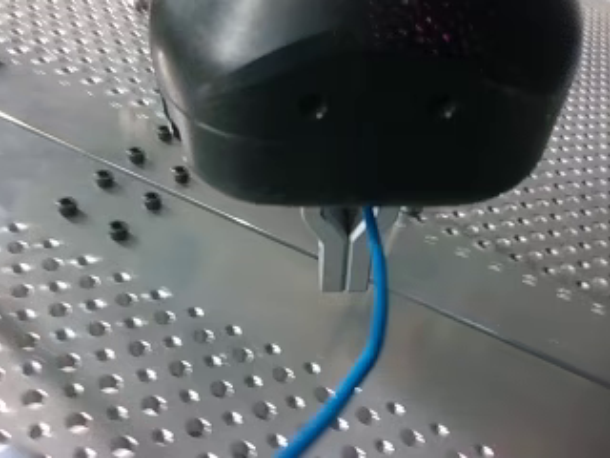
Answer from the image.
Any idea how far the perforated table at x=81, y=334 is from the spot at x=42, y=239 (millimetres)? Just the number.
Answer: 63
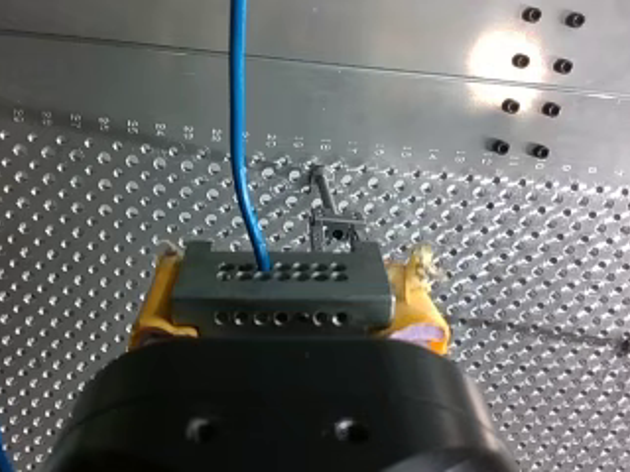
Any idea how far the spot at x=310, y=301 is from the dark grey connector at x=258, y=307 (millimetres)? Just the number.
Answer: 10
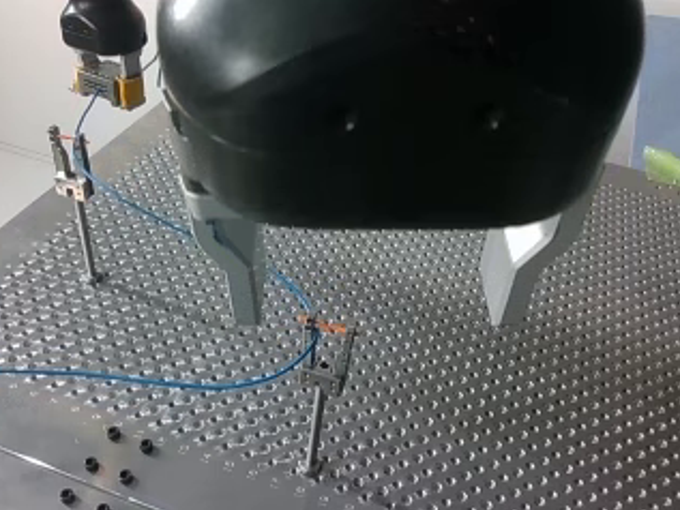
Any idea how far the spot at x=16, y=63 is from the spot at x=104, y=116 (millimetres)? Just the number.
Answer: 279
